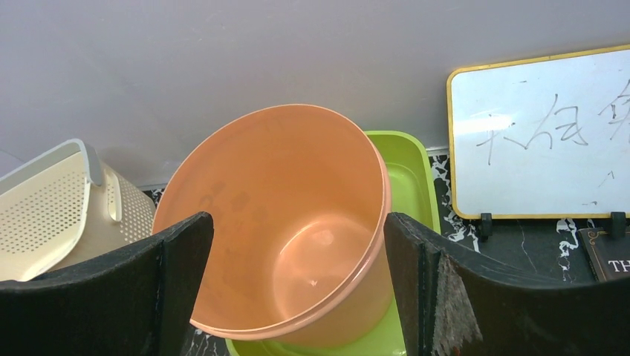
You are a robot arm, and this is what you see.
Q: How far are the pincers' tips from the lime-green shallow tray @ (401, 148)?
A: Approx. 15.9 inches.
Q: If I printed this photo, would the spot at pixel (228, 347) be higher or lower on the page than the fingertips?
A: Lower.
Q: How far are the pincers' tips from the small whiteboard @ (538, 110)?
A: Approx. 16.5 inches.
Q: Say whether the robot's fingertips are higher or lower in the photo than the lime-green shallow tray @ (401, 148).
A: Lower.
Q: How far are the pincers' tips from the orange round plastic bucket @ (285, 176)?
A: Approx. 11.8 inches.
